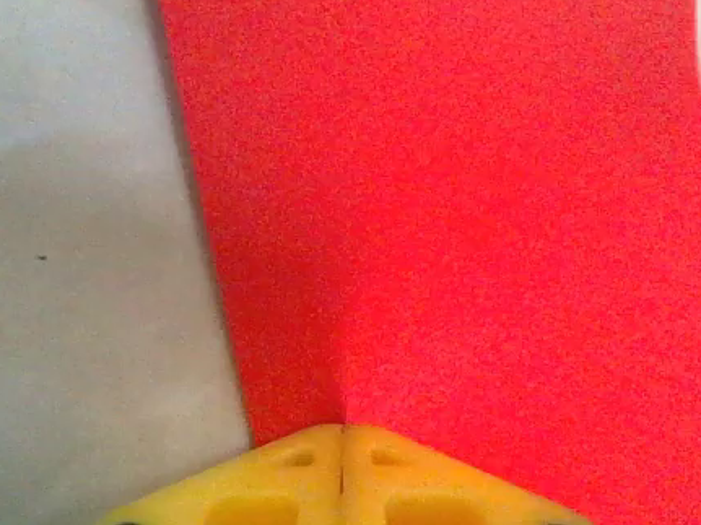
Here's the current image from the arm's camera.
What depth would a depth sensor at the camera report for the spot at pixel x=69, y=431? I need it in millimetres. 66 mm
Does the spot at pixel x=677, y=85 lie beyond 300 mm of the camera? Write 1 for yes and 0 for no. 0
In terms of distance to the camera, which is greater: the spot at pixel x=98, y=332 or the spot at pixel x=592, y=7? the spot at pixel x=592, y=7
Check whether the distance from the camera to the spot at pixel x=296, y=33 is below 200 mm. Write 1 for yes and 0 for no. 1
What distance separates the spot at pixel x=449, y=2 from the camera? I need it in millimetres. 80 mm
